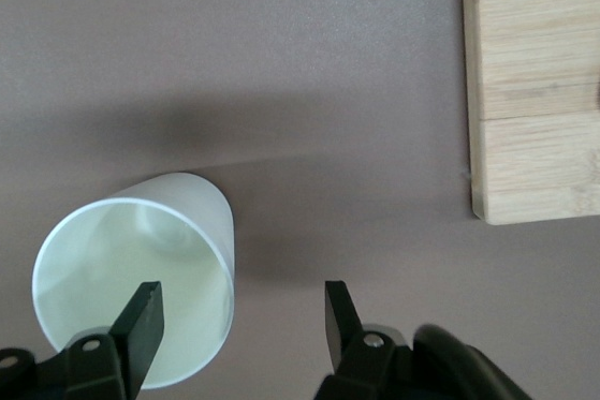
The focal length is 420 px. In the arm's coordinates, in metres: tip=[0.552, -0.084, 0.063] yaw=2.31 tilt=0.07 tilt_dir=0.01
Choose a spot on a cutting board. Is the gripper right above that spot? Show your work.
Cutting board: pixel (540, 48)
Spot straight below the gripper: (240, 297)
Gap right in the picture ≈ 0.139 m
Gap up in the picture ≈ 0.098 m
Picture right, in the arm's axes = (cos(yaw), sin(yaw)) = (cos(2.31), sin(2.31)) = (-0.674, 0.739)
Picture up, in the arm's axes = (-sin(yaw), cos(yaw)) = (-0.739, -0.674)
Move = gap right × picture right + gap up × picture up = 0.139 × (-0.674, 0.739) + 0.098 × (-0.739, -0.674) = (-0.166, 0.037) m
New position = tip + move = (0.552, -0.084) + (-0.166, 0.037) = (0.386, -0.047) m
Length of the move = √((-0.166)² + 0.037²) = 0.170 m
Lined up (within 0.02 m)? 0.170 ≥ 0.02, so no
